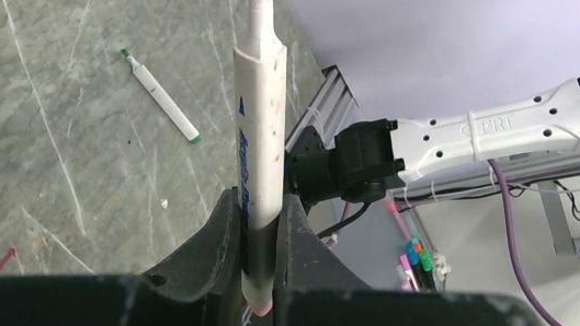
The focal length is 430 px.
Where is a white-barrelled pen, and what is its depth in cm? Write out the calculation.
Location: (140, 72)
Endpoints: (122, 49), (198, 141)
Apparent size = sqrt((198 - 122)**2 + (141 - 49)**2) = 119 px
Physical size ~ 11.2 cm
Distance from the camera = focal length * physical size / apparent size = 430 * 11.2 / 119 = 40.5 cm
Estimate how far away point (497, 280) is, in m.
1.048
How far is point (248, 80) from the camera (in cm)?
9.6
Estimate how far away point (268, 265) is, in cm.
8.4
